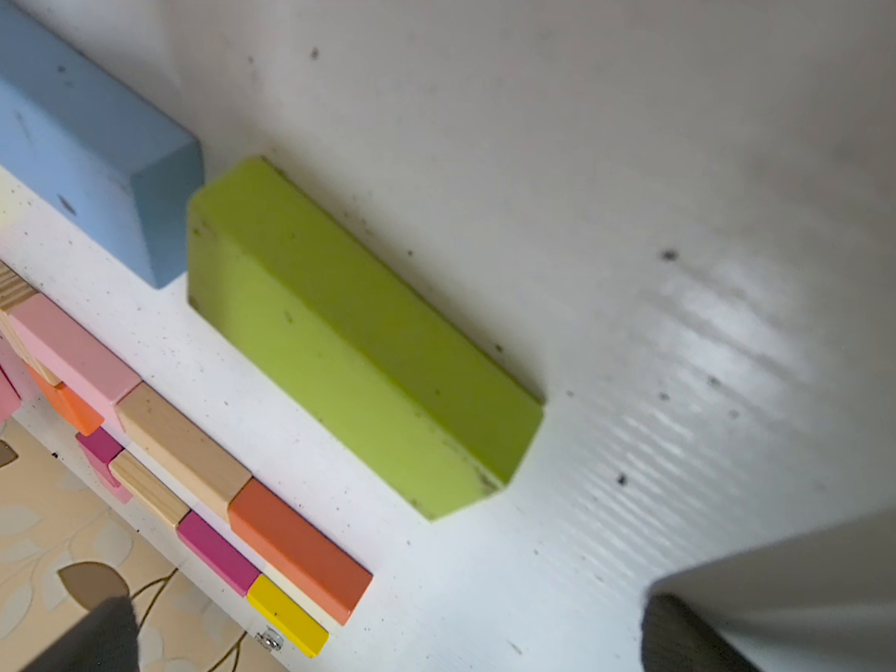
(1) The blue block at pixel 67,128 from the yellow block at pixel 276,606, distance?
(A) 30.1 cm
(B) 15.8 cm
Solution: (A) 30.1 cm
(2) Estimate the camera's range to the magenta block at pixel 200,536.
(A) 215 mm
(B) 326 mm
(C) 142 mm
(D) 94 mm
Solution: (B) 326 mm
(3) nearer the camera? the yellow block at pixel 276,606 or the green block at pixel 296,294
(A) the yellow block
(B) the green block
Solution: (B) the green block
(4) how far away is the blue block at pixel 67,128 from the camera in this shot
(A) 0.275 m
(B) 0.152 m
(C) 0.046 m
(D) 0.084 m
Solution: (D) 0.084 m
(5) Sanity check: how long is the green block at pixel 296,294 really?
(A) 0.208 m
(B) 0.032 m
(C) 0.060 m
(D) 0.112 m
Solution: (C) 0.060 m
